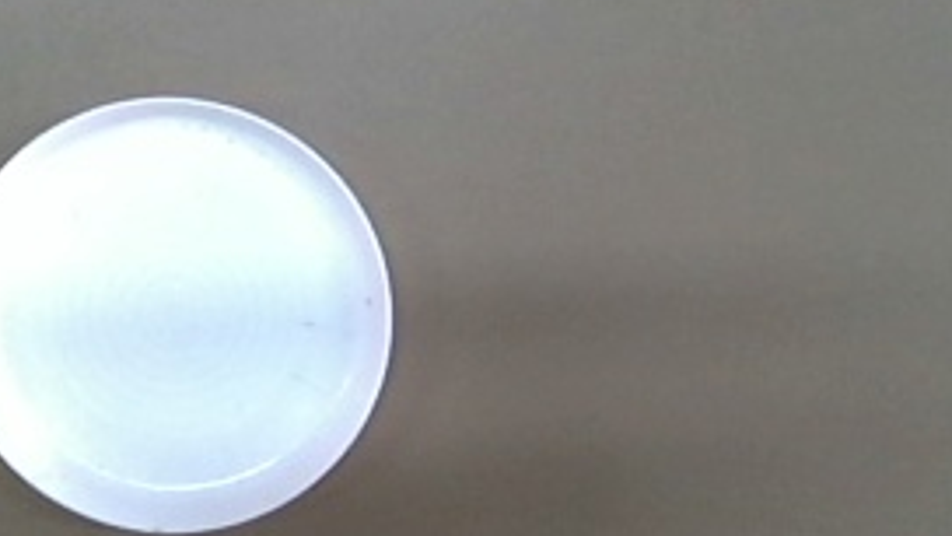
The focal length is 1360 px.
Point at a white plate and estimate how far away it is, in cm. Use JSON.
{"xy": [169, 296], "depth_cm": 57.9}
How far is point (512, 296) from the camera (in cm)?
58.4
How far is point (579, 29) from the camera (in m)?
0.565
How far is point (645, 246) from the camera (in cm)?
58.1
